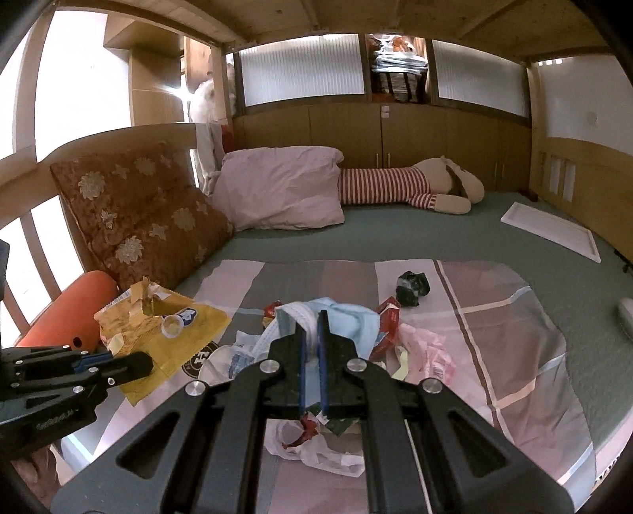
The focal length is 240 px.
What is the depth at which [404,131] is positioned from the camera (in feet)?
3.679

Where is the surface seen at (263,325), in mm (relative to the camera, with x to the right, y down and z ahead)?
(-89, 124, 416)

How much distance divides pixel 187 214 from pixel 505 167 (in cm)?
164.9

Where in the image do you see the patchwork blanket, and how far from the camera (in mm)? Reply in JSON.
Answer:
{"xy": [495, 336], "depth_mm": 315}

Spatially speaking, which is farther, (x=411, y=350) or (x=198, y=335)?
(x=411, y=350)

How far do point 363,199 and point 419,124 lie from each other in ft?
2.037

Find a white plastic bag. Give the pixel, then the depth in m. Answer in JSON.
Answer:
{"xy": [317, 451], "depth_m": 0.192}

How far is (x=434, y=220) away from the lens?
0.788m

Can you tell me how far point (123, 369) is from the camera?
10.7 centimetres

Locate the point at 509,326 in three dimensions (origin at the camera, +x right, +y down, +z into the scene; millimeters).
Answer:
(356, 127, 323)

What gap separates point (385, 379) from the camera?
0.068m

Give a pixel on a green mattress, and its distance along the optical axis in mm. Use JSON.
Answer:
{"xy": [435, 237], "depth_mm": 664}

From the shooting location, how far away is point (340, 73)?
3.536 feet

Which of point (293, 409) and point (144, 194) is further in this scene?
point (144, 194)

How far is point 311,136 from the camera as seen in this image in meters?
1.208

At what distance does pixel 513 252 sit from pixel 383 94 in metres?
1.117

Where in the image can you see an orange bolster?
(67, 312)

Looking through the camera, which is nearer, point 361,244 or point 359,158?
point 361,244

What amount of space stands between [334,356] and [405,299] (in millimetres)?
360

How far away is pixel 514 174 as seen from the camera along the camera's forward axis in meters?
1.075

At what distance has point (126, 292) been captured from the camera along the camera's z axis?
187mm

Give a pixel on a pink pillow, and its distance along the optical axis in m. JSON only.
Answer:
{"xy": [285, 190], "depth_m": 0.831}

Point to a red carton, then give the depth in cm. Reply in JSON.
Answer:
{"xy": [390, 320], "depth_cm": 33.9}
